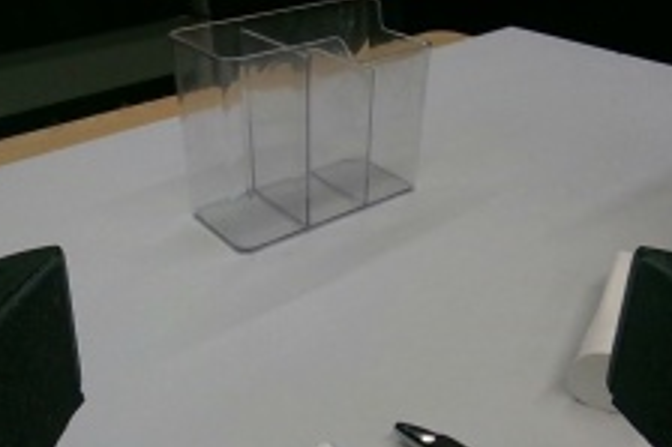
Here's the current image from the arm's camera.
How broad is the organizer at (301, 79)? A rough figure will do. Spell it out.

Thirteen centimetres

